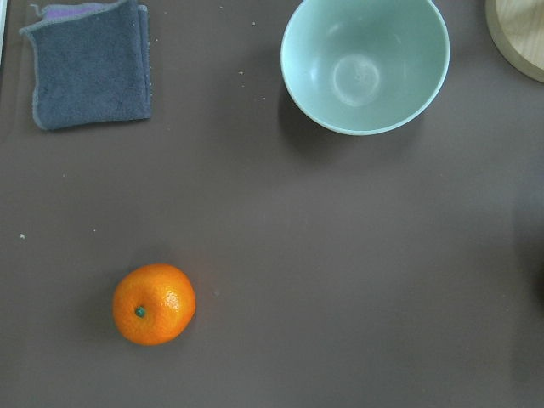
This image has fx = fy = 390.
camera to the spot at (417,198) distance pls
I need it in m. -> 0.361
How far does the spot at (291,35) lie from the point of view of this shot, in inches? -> 13.0
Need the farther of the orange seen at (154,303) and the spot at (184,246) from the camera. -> spot at (184,246)
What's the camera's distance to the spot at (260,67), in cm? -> 38.8
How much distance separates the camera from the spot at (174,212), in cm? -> 39.4
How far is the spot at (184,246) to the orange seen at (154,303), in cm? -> 7.1
